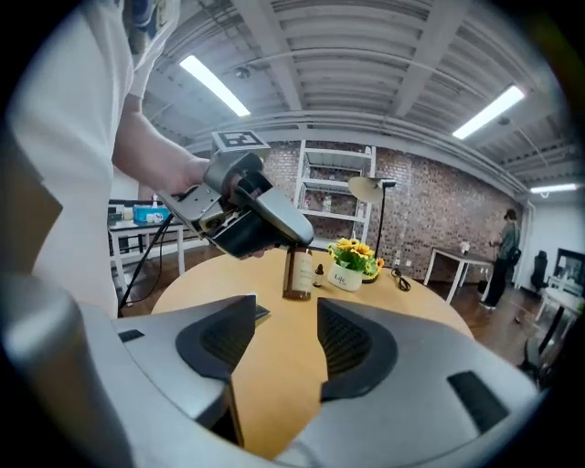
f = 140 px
Q1. Along the viewing direction, how far away is the surface at (x=313, y=129) in centimetres? Leave out the unit.
A1. 229.3

Q2. Along the viewing direction, how far away is the surface at (x=267, y=114) in centimetres? Leave out the unit.
A2. 199.9

Q3. Along the viewing direction, how far away is the surface at (x=263, y=195) in centimetres? Leave out the unit.
A3. 14.4

Q4. Along the viewing direction, how far away is the surface at (x=292, y=337) in centimetres? Leave out the unit.
A4. 24.4

Q5. Along the viewing direction, how far away is the surface at (x=182, y=285) in centimetres? Leave out the unit.
A5. 34.6

